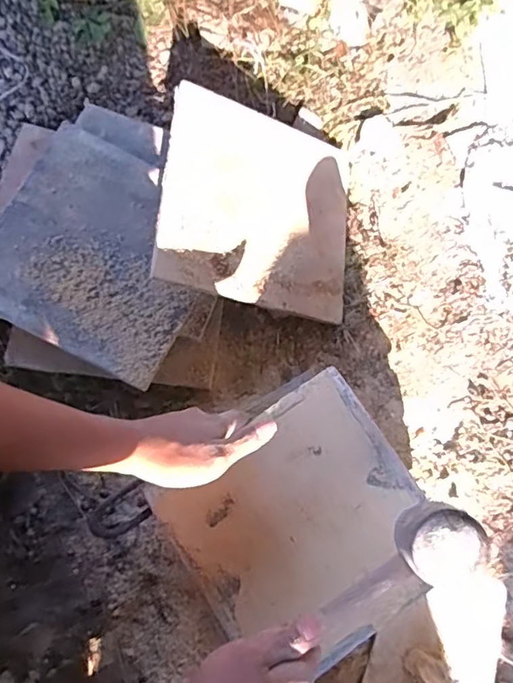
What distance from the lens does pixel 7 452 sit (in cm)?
34.4

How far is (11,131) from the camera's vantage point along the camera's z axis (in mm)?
696

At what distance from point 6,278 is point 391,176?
0.517m

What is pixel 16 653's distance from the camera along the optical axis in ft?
1.925

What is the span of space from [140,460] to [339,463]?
20.6cm

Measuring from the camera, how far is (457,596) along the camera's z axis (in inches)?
23.60

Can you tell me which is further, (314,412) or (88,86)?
(88,86)

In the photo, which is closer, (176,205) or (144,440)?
(144,440)

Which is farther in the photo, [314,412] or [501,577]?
[501,577]

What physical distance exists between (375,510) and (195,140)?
17.61 inches

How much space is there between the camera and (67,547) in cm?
62.3

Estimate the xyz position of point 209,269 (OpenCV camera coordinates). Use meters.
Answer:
(-0.053, -0.081, 0.596)

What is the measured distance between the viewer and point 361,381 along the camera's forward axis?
2.220ft

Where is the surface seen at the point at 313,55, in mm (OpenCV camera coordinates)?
(81, -407, 752)

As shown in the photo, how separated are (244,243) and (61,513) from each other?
38.7cm

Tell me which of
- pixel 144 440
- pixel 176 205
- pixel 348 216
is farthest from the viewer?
pixel 348 216

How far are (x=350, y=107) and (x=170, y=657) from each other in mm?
741

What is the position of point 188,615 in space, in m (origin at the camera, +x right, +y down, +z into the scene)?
(-0.078, 0.315, 0.610)

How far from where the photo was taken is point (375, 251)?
2.362 ft

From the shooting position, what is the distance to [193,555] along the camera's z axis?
0.501 meters

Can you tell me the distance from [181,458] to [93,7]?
662 mm

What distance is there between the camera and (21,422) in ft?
1.159

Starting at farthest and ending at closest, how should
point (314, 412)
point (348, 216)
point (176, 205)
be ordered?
point (348, 216)
point (176, 205)
point (314, 412)
